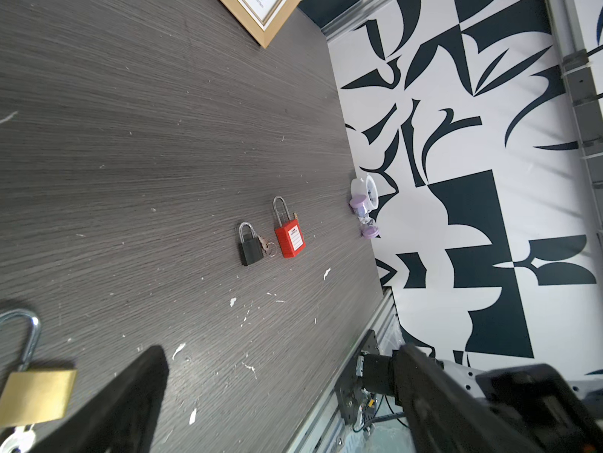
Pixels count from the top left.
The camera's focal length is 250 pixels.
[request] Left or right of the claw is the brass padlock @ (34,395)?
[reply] Pretty sure it's left.
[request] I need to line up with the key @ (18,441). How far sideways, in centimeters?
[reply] Roughly 15.6 centimeters left.
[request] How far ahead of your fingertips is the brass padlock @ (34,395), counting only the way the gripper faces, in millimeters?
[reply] I'd say 34 millimeters.
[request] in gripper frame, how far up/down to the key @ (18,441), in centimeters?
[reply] Shift 9.3 centimeters down.
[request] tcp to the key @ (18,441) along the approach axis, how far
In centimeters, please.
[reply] 2.1 centimeters forward.
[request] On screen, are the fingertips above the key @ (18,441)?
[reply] Yes.
